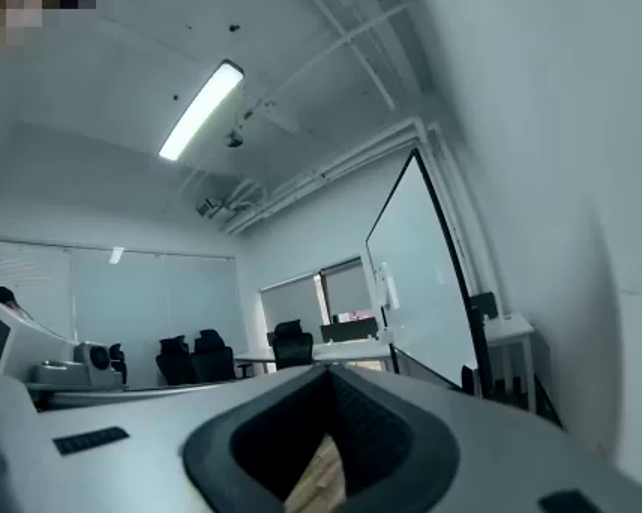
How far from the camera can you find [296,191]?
2913 mm

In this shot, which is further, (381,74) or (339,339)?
(339,339)

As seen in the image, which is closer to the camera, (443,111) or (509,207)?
(509,207)

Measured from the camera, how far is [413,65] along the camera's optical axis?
1.929 metres

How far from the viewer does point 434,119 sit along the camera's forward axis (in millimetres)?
2173

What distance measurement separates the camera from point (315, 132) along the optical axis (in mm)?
2928

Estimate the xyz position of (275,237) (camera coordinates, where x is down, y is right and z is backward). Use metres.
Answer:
(-0.305, -0.743, -3.614)

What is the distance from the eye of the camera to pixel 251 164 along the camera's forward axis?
3401mm

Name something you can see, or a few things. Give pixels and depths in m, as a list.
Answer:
- whiteboard (420, 284): 0.919 m

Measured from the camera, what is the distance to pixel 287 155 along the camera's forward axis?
10.507 feet

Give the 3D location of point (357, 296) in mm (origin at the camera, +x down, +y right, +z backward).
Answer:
(520, 480, -2895)

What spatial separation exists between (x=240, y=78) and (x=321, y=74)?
1197 mm

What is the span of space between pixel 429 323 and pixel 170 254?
3.310 meters

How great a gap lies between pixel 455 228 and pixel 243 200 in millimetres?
2896

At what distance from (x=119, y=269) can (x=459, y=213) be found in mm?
4005

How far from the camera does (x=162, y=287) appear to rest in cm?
268.4

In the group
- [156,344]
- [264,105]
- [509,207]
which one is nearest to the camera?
[509,207]

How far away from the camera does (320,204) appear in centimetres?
311.9
